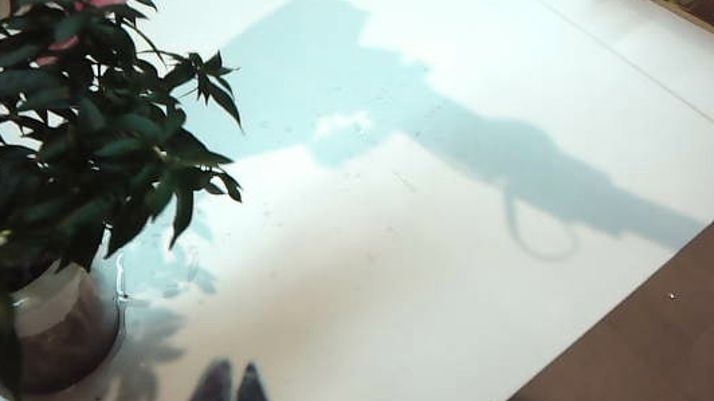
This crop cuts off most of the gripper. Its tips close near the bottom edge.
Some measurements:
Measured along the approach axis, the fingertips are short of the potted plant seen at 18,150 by 13.4 cm.
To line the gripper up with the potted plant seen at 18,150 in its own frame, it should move 9.6 cm to the left and 3.5 cm down.
